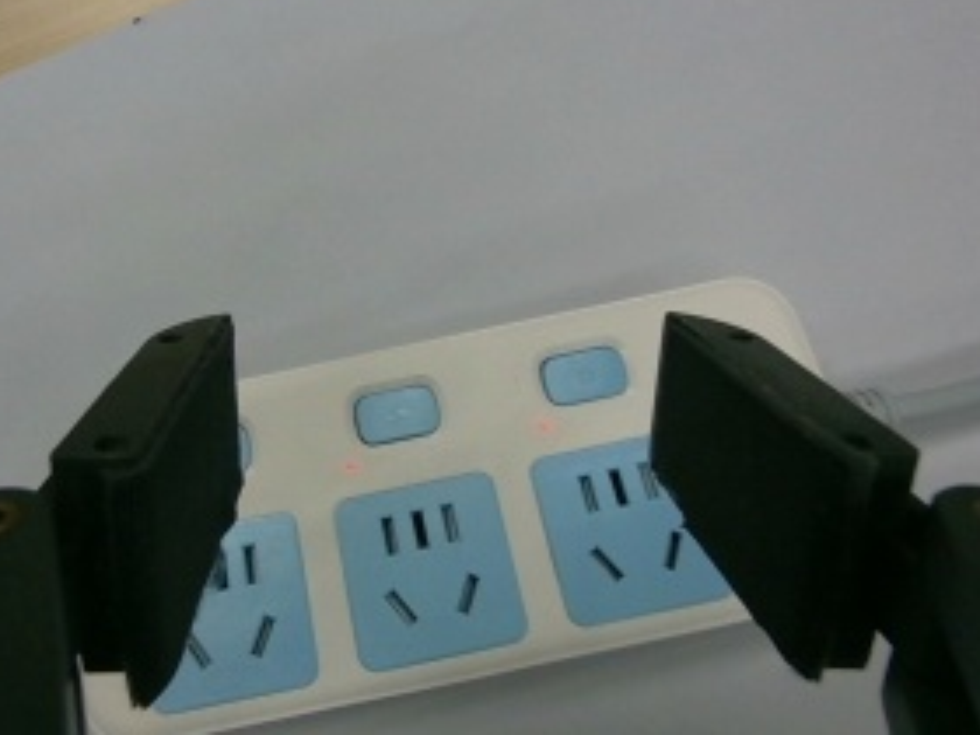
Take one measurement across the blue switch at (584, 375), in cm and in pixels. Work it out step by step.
Physical size ~ 1.8 cm
Edges: (543, 384), (626, 367)
Size in the image = sqrt((626 - 543)**2 + (384 - 367)**2) = 85 px
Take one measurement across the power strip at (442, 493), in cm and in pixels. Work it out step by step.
Physical size ~ 6.9 cm
Edges: (412, 348), (480, 677)
Size in the image = sqrt((480 - 412)**2 + (677 - 348)**2) = 336 px
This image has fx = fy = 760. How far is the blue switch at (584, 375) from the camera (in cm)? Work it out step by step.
Distance = focal length * physical size / size in the image = 760 * 1.8 / 85 = 16.1 cm
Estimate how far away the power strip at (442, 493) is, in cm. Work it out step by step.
Distance = focal length * physical size / size in the image = 760 * 6.9 / 336 = 15.6 cm
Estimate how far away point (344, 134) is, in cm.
23.0
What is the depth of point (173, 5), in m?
0.254
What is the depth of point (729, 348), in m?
0.092
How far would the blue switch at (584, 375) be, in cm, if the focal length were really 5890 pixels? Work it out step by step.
Distance = focal length * physical size / size in the image = 5890 * 1.8 / 85 = 124.7 cm
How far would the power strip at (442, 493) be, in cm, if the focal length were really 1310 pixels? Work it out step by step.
Distance = focal length * physical size / size in the image = 1310 * 6.9 / 336 = 26.9 cm
